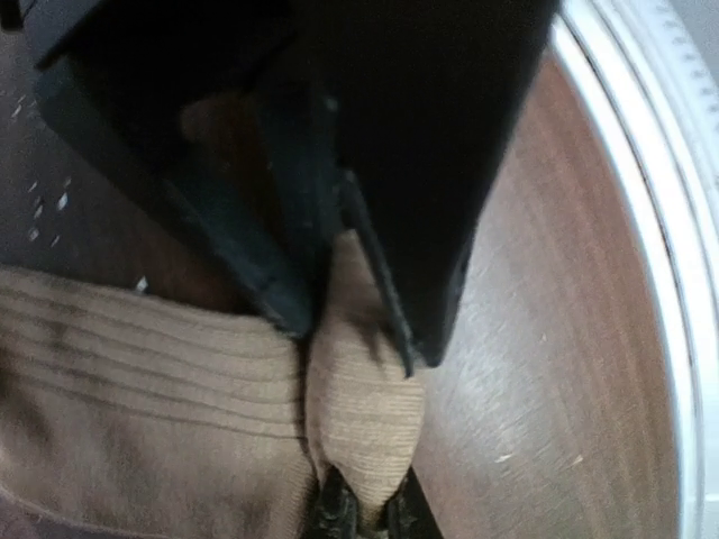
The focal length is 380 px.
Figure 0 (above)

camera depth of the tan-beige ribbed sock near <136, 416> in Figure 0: 9.0 cm
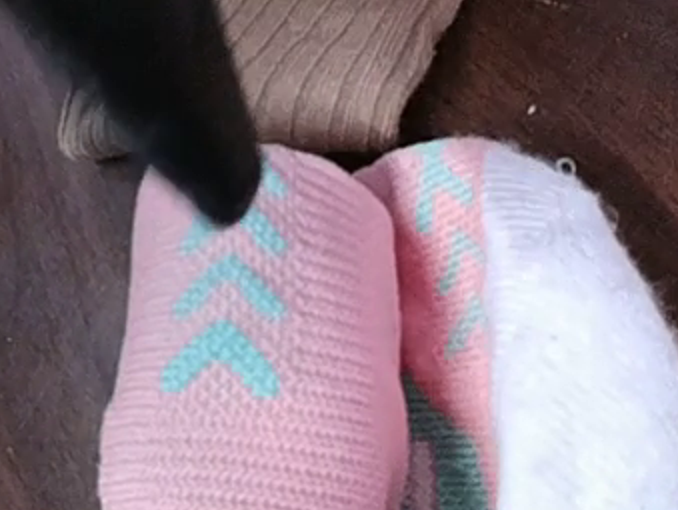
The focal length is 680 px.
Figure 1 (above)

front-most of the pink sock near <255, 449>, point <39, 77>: The pink sock near <255, 449>
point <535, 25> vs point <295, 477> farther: Point <535, 25>
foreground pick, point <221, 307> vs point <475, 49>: Point <221, 307>
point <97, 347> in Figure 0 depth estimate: 9.0 cm
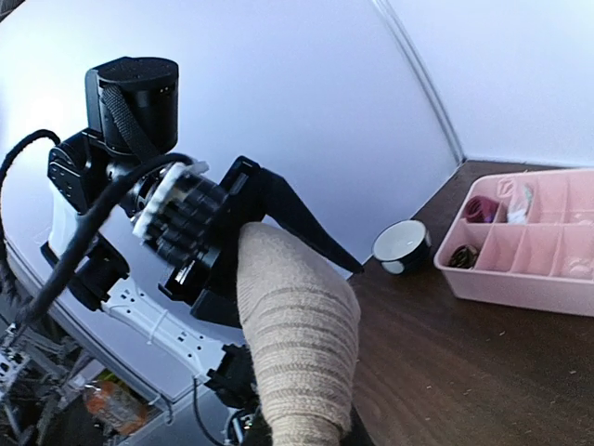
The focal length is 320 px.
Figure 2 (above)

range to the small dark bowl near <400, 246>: 56.2 cm
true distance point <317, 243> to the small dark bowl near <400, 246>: 41.4 cm
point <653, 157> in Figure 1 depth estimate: 8.8 cm
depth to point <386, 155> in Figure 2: 74.2 cm
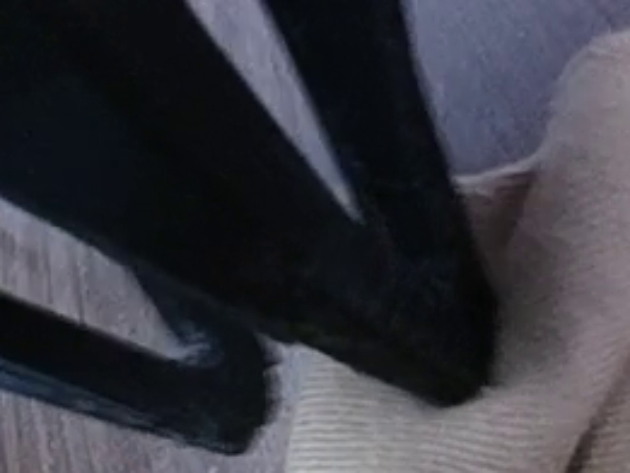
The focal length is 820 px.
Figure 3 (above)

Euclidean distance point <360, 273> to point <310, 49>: 2.7 cm
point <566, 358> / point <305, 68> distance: 4.3 cm
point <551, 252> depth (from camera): 9.1 cm
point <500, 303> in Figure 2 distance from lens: 39.0 cm
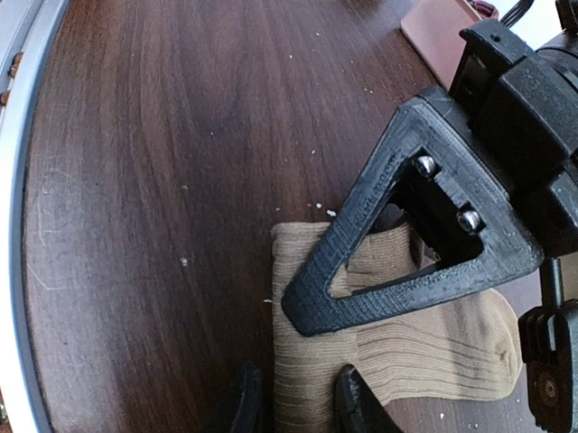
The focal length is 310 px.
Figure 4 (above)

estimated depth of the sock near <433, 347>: 13.7 cm
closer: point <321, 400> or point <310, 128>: Point <321, 400>
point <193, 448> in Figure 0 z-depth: 9.1 cm
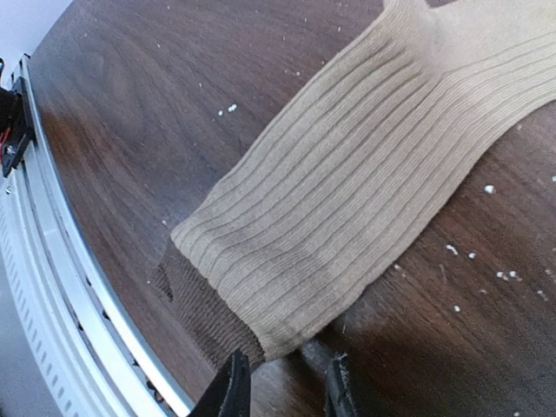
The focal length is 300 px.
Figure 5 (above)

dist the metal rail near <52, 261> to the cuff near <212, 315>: 15.7 cm
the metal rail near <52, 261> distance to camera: 17.7 cm
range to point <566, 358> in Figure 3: 8.7 cm
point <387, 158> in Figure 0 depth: 3.8 cm
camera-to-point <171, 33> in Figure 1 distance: 5.1 cm
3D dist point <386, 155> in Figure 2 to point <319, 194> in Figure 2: 20.3 cm
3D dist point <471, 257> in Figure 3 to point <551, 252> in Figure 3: 0.9 cm
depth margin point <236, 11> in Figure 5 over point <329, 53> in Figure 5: 3.0 cm
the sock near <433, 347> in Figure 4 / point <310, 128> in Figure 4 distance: 13.1 cm
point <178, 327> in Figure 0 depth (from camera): 9.4 cm
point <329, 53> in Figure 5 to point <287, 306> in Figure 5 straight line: 12.3 cm
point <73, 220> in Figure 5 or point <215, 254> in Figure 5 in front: Point <215, 254> in Figure 5
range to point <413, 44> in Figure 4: 28.7 cm
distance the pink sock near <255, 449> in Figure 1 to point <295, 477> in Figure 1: 0.5 cm
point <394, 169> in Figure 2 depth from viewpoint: 76.0 cm
